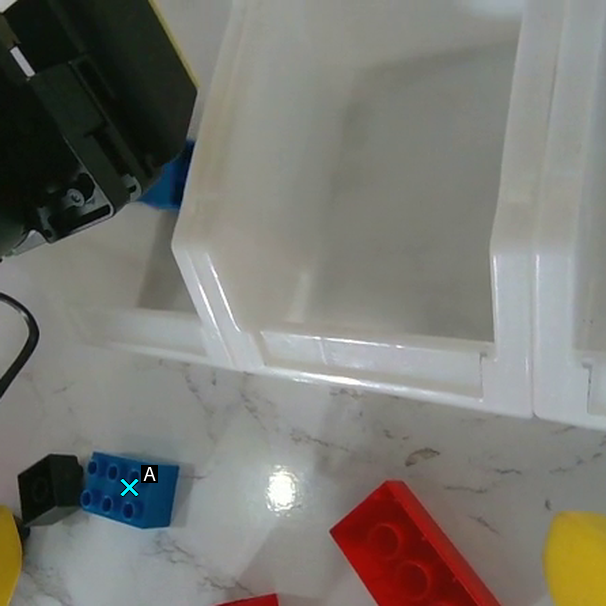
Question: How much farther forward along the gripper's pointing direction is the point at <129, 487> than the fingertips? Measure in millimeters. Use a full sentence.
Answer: Projected onto the approach axis, the distance from the fingertips to the point at <129, 487> comes to 145 mm.

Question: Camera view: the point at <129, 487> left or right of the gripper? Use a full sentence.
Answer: To center on the point at <129, 487>, the arm must translate left.

